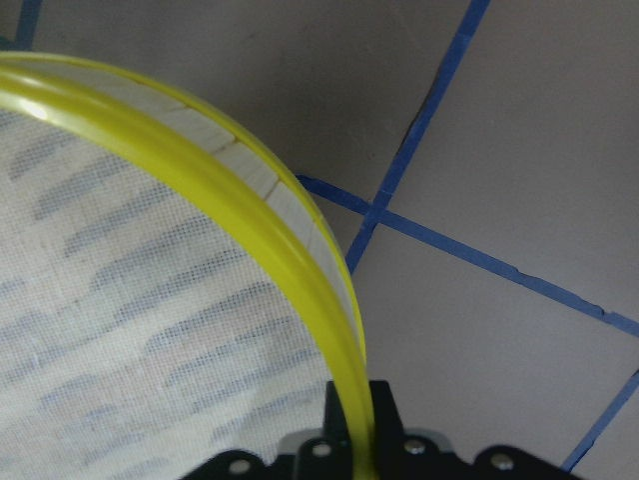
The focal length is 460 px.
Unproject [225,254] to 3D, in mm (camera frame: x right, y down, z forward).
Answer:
(-31, 5, 144)

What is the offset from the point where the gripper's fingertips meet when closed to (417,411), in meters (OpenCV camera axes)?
(0.060, 0.075, 0.197)

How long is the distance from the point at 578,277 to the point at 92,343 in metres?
0.303

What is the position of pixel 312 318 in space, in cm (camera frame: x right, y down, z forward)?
(-0.3, 2.0, 11.2)

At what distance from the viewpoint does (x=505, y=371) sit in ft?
1.121

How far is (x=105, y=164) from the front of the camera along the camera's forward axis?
136mm

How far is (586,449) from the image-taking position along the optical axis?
363 mm

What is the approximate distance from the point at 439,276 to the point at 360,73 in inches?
5.72

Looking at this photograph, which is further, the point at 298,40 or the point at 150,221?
the point at 298,40

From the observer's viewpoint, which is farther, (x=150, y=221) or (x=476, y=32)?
(x=476, y=32)

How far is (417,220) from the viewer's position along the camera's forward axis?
30.9cm

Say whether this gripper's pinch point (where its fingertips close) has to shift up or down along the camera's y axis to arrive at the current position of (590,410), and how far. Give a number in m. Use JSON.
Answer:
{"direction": "down", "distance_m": 0.073}

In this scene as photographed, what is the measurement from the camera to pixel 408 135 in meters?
0.292

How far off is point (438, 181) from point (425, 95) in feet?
0.180

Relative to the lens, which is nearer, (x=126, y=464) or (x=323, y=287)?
(x=323, y=287)

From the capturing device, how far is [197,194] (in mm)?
103

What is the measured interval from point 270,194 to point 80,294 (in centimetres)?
7.9

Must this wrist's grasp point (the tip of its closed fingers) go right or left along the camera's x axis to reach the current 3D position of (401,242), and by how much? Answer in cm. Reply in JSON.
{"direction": "right", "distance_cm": 4.1}

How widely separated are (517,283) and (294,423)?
21.7 cm

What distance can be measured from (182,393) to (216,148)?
3.66 inches

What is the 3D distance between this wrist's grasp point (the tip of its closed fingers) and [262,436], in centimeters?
3.7

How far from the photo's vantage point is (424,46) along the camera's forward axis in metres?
0.275

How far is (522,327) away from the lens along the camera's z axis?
0.331m

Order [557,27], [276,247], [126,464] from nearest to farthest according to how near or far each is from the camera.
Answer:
[276,247] → [126,464] → [557,27]

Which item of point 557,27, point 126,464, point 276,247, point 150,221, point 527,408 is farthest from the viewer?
point 527,408

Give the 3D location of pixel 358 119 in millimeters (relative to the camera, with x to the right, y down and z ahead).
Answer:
(21, -73, 289)

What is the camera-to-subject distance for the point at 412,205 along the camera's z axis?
0.306 m
